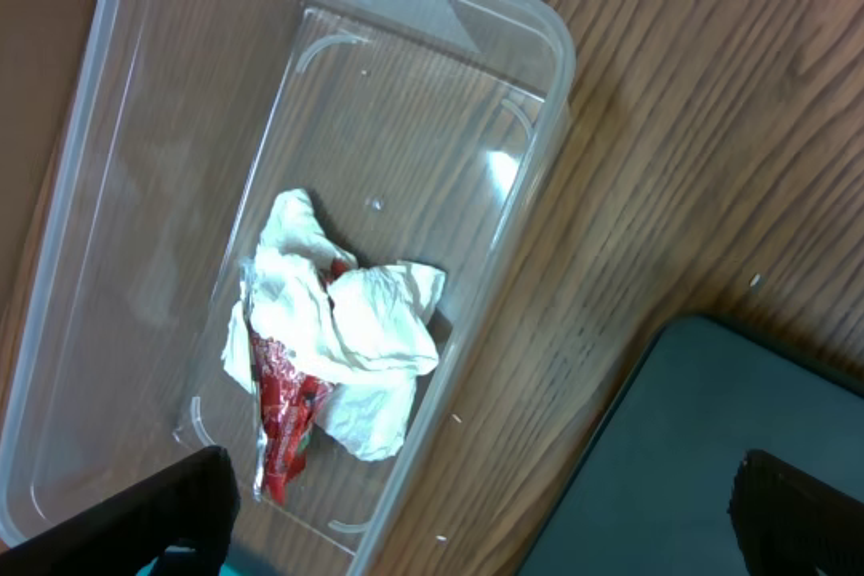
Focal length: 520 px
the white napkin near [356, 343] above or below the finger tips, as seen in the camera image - above
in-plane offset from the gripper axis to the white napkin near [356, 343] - left: 6.4 cm, down: 6.3 cm
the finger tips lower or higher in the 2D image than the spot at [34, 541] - higher
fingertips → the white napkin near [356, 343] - 17.7 cm
